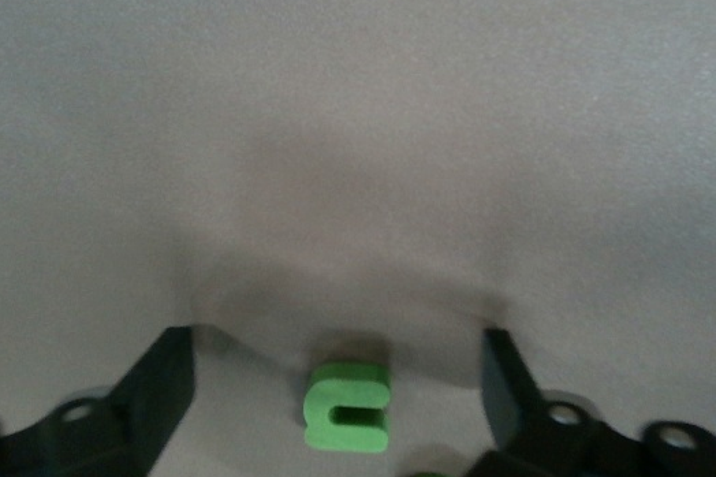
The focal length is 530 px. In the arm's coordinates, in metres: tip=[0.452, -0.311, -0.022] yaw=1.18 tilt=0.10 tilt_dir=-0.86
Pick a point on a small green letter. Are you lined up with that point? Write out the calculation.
Small green letter: pixel (349, 392)
Spot straight below the gripper: (337, 363)
Gap right in the image ≈ 0.005 m
Gap up in the image ≈ 0.002 m
Image right, in the arm's axes = (cos(yaw), sin(yaw)) = (cos(1.18), sin(1.18)) = (0.381, 0.925)
Image up, in the arm's axes = (-sin(yaw), cos(yaw)) = (-0.925, 0.381)
Move = gap right · image right + gap up · image up = 0.005 · (0.381, 0.925) + 0.002 · (-0.925, 0.381) = (0.000, 0.005) m
Target = tip + move = (0.452, -0.311) + (0.000, 0.005) = (0.452, -0.306) m
Distance to move = √(0.000² + 0.005²) = 0.005 m
Lined up (within 0.02 m)? 0.005 < 0.02, so yes
